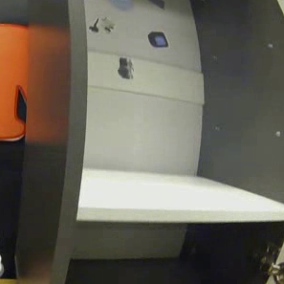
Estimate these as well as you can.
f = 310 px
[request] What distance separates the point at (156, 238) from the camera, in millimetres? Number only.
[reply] 626
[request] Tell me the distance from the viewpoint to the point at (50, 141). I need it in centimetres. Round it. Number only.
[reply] 35
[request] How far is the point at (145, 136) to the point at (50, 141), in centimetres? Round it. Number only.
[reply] 31
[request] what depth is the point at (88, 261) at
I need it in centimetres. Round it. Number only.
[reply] 54
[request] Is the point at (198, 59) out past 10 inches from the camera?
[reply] Yes.
